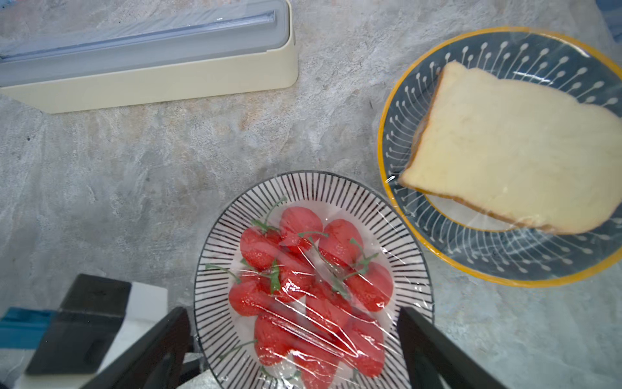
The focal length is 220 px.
(1) Where along the depth axis is the plastic wrap seen at (x=313, y=323), counting from the camera? Answer in a sentence.
Solution: Relative to the camera, the plastic wrap seen at (x=313, y=323) sits at a depth of 18.8 centimetres.
(2) Can you measure the spot at pixel (x=420, y=184) to the plastic wrap seen at (x=313, y=323)? Answer in a sentence.
Solution: The Euclidean distance from the spot at pixel (x=420, y=184) to the plastic wrap seen at (x=313, y=323) measures 14.5 centimetres.
(3) How far does the camera sit from the spot at pixel (x=418, y=76)? Answer in a sentence.
Solution: In this image, the depth of the spot at pixel (x=418, y=76) is roughly 20.7 centimetres.
(4) What depth would a depth sensor at the camera report for the spot at pixel (x=143, y=49)? Answer in a sentence.
Solution: The distance from the camera to the spot at pixel (x=143, y=49) is 22.5 centimetres.
(5) What's the distance between the striped plate seen at (x=303, y=182) and the spot at pixel (x=132, y=15)? Answer in a sentence.
Solution: Measured in 3D, the distance from the striped plate seen at (x=303, y=182) to the spot at pixel (x=132, y=15) is 35.7 centimetres.
(6) how far away is the spot at pixel (x=464, y=98) from the spot at pixel (x=347, y=332)
Answer in a sentence.
Solution: The distance separating the spot at pixel (x=347, y=332) and the spot at pixel (x=464, y=98) is roughly 21.9 centimetres.
(7) Need depth of the striped plate seen at (x=303, y=182) from the camera. Answer in a sentence.
Solution: The estimated depth of the striped plate seen at (x=303, y=182) from the camera is 20.8 centimetres.
